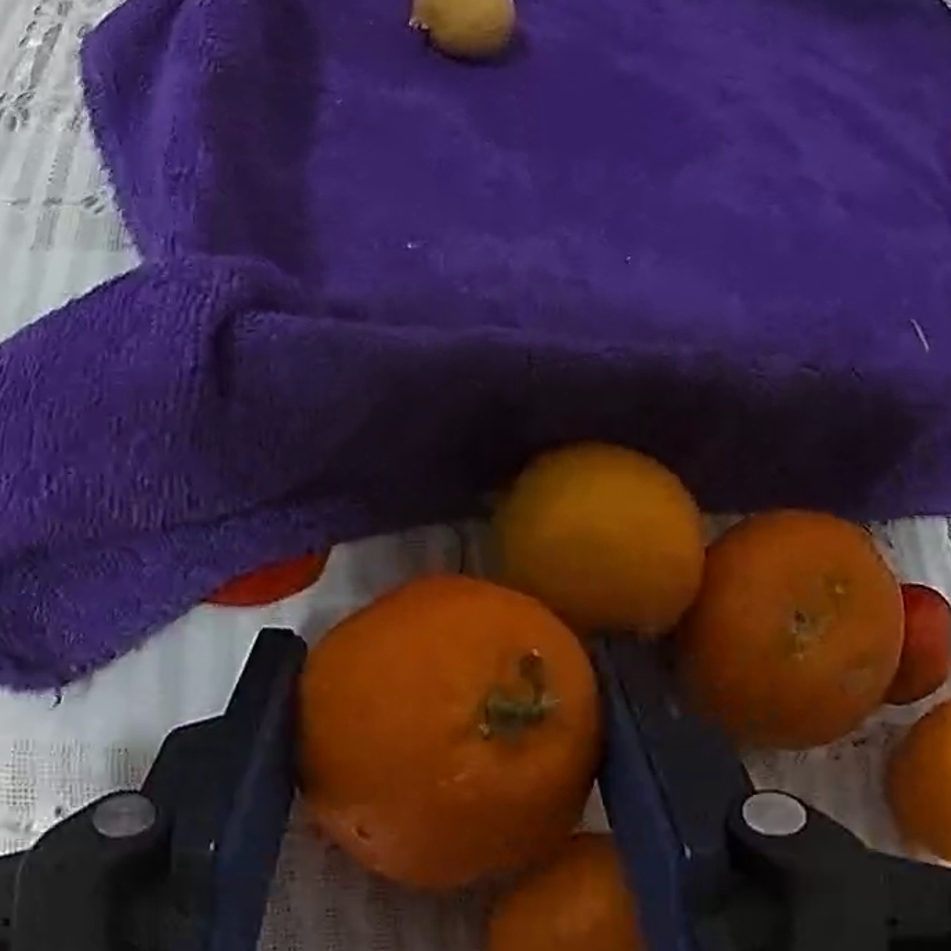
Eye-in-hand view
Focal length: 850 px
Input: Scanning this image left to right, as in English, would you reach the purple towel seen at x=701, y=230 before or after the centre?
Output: After
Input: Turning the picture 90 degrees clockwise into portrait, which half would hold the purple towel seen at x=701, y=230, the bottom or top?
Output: Bottom
